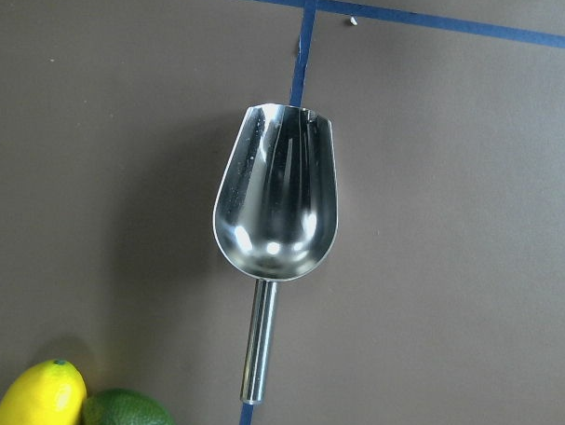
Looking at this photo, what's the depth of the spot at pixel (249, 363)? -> I'd say 33.1 cm.
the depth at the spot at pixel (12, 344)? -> The camera is 38.7 cm from the spot at pixel (12, 344).
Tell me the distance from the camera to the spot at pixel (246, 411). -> I'd say 38.8 cm.
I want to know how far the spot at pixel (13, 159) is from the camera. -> 38.1 cm or so.
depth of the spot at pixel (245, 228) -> I'd say 34.5 cm.
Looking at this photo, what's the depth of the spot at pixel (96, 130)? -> That's 38.0 cm.
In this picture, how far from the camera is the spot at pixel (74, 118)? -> About 37.9 cm.
